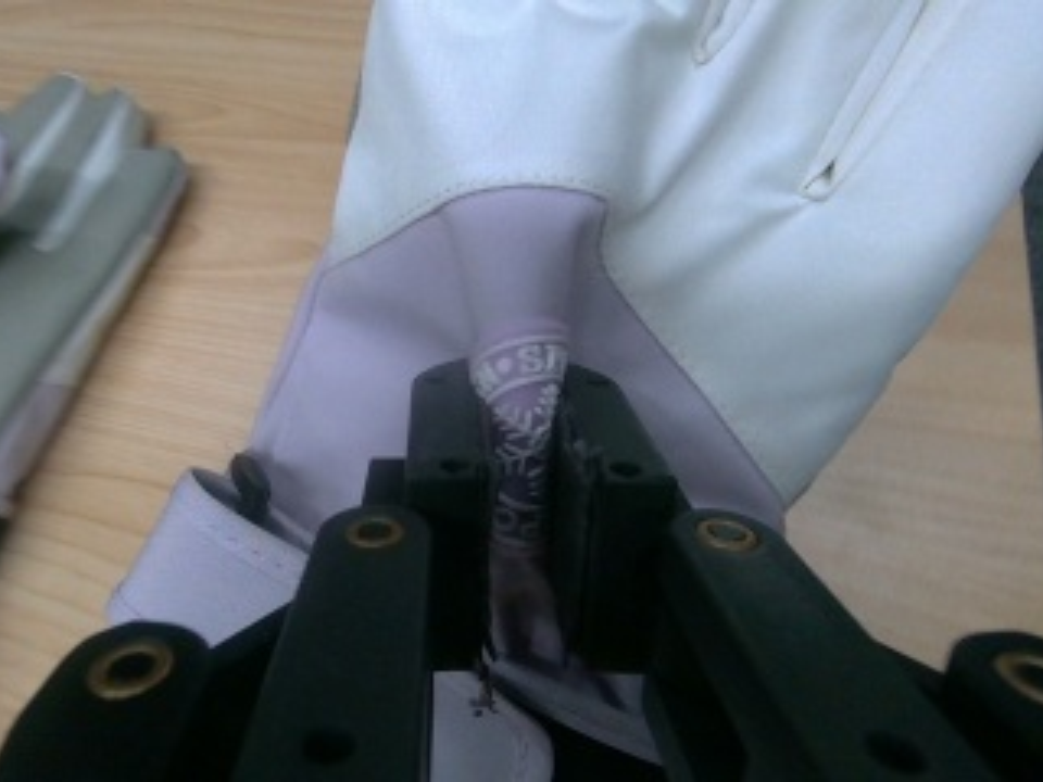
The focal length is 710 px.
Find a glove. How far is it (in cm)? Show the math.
Pixel: (676, 190)
Endpoints: (366, 53), (881, 386)
Size in the image = √((881 - 366)² + (386 - 53)²) = 613 px
Physical size ≈ 10.7 cm
Distance from the camera = focal length · physical size / size in the image = 710 · 10.7 / 613 = 12.4 cm
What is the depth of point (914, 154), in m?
0.114
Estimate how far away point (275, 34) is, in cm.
31.6
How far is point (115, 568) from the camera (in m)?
0.209
